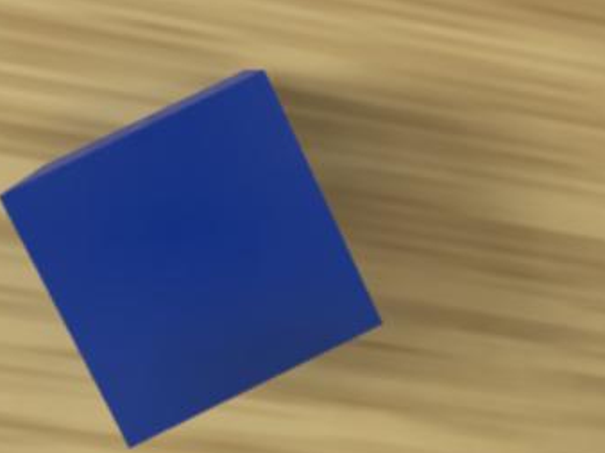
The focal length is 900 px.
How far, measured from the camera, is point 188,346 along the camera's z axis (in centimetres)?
16.3

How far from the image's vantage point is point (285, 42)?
0.677ft

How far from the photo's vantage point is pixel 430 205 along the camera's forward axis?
0.713ft

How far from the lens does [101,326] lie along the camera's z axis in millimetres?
160

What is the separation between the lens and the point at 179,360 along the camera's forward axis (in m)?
0.163

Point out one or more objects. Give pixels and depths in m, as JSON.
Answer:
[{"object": "cube", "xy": [192, 255], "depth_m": 0.160}]

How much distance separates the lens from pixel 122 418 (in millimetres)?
163

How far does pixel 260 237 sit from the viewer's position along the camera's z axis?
0.161 m

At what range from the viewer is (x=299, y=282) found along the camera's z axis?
0.163 m
